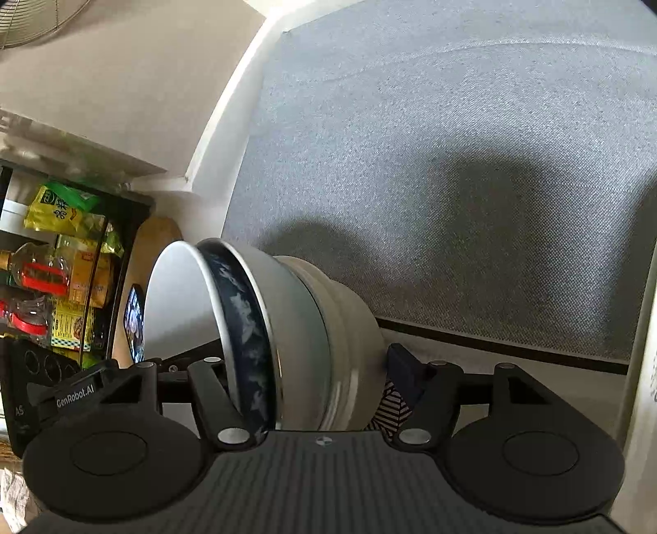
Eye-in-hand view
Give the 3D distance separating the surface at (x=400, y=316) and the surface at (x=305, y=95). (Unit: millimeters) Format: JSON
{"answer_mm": 222}
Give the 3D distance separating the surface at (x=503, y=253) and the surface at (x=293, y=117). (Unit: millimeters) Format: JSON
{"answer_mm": 222}
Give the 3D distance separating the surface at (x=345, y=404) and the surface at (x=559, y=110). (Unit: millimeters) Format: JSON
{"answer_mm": 199}
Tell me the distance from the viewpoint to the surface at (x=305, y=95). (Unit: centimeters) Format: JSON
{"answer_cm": 25.8}
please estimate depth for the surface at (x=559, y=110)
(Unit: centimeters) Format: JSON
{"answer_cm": 12.2}
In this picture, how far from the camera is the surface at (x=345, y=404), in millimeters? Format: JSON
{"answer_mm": 120}
